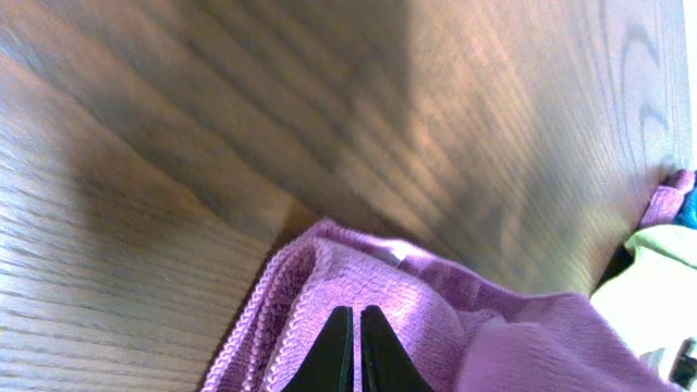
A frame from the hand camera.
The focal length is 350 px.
Estimate the real-world distance between the surface at [241, 43] and the purple cloth at [437, 316].
Approx. 13.8 cm.
Which object has the greater depth, the purple cloth at [437, 316] or the surface at [318, 280]?
The purple cloth at [437, 316].
Estimate how far from the lens the surface at [535, 286] is.
Approx. 28.7 cm.
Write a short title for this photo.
Purple cloth on wooden table
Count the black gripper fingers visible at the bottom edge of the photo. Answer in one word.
Two
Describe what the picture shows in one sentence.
A dark gripper is positioned over a crumpled purple cloth on a brown wood-grain surface, with white, pink and blue items partly visible at the right edge.
What depth would a depth sensor at the camera report for the surface at [589, 173]?
Approx. 29.6 cm.
